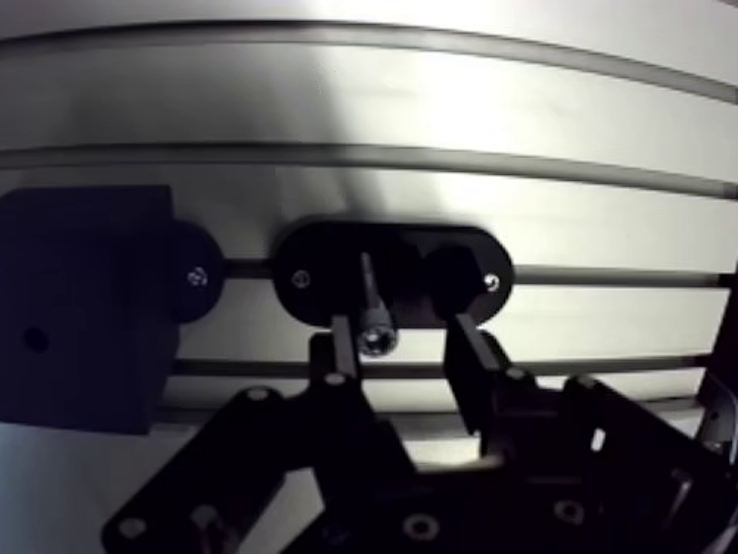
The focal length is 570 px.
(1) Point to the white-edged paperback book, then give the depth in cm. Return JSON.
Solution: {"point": null, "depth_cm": null}
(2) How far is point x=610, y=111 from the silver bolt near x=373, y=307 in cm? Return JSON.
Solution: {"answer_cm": 14.1}
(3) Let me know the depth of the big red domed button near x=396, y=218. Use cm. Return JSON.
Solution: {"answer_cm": null}
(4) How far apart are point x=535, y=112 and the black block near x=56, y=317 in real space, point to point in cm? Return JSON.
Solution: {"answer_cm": 20.3}
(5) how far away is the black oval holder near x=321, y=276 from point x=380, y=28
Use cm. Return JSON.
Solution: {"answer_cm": 10.5}
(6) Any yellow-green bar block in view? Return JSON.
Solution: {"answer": false}
